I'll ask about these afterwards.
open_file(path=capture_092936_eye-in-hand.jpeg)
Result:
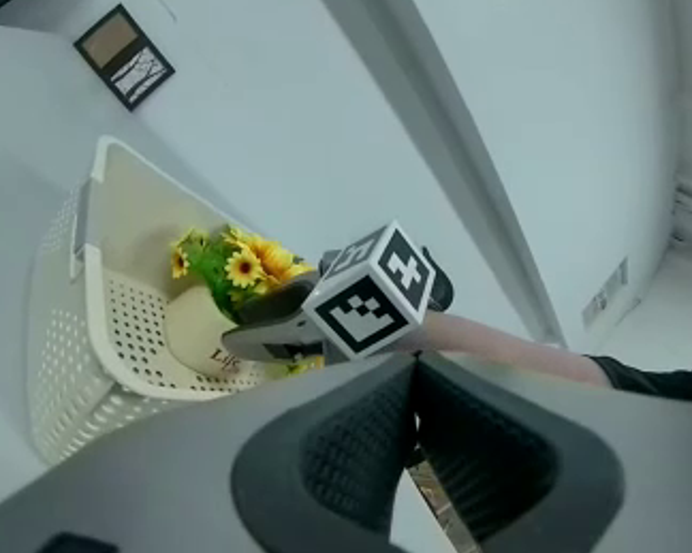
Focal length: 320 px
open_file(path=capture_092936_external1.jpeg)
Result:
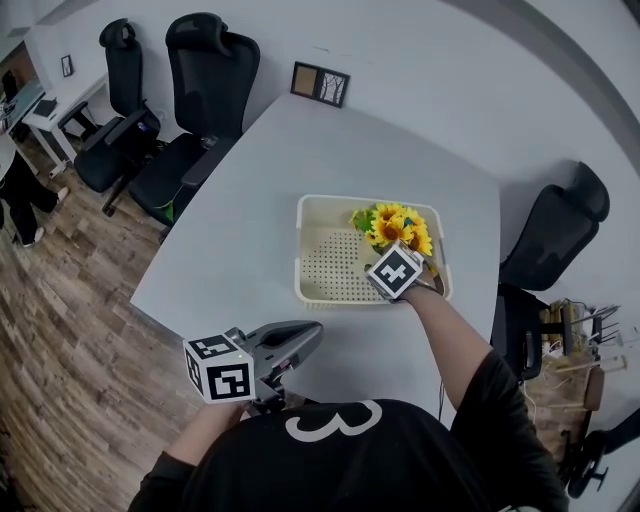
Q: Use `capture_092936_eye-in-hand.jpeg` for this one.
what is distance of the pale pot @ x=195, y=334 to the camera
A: 33.0 centimeters
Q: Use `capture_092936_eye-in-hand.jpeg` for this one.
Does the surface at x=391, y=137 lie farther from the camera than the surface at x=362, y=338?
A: yes
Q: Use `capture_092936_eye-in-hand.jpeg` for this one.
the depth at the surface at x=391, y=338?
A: 24.1 centimeters
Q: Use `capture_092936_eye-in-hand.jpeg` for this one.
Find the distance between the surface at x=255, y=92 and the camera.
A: 72.9 centimeters
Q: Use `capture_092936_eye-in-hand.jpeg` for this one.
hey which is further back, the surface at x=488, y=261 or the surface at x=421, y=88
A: the surface at x=488, y=261
